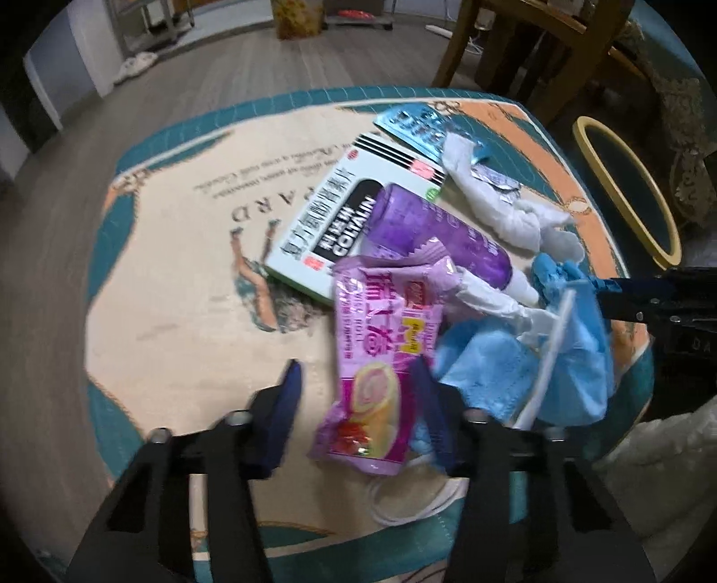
- the spot at (407,406) camera range (millimetres): 120
- the spot at (268,280) observed depth (millimetres): 161
- greater camera distance (the spot at (248,78), the spot at (415,136)): spot at (248,78)
- farther from lens, the spot at (541,172) or the spot at (280,482): spot at (541,172)
